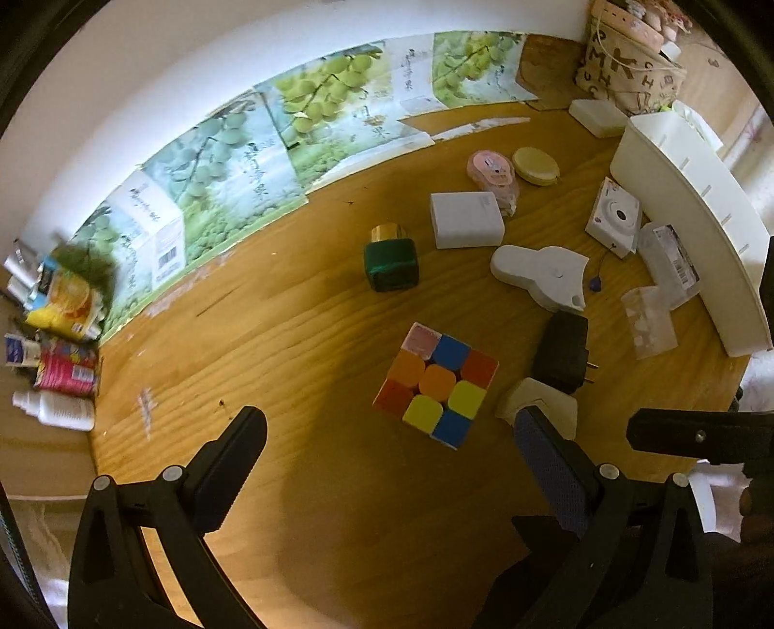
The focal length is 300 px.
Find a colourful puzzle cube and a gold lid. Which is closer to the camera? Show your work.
Colourful puzzle cube: at (437, 385), depth ~ 15.7 cm
Gold lid: at (388, 232), depth ~ 21.6 cm
Compare the depths: 15.7 < 21.6
Closer: colourful puzzle cube
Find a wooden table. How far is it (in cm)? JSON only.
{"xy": [300, 329], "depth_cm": 23.3}
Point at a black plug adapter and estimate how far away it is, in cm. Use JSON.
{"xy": [562, 352], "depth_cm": 18.4}
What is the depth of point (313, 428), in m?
0.208
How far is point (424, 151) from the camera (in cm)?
28.1
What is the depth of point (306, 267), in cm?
24.9
